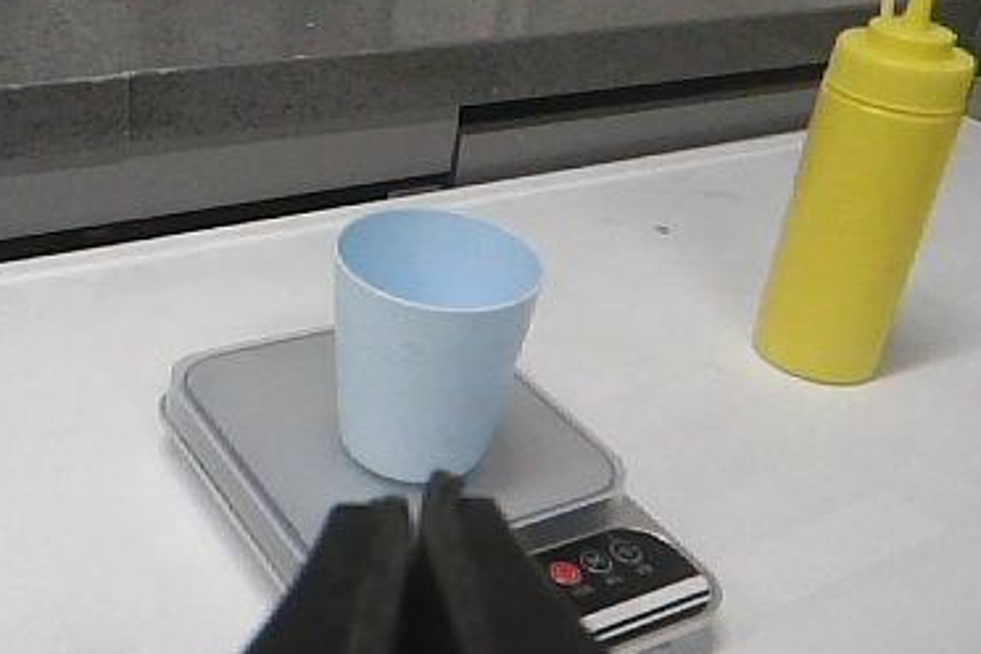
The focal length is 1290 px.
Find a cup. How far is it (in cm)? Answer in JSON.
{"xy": [423, 399], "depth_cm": 44.5}
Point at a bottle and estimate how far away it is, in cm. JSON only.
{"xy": [897, 80], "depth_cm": 56.0}
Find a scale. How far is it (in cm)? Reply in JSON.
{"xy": [246, 410], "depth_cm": 50.1}
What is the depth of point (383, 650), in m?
0.09
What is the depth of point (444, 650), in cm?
9.9
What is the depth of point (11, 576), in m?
0.46
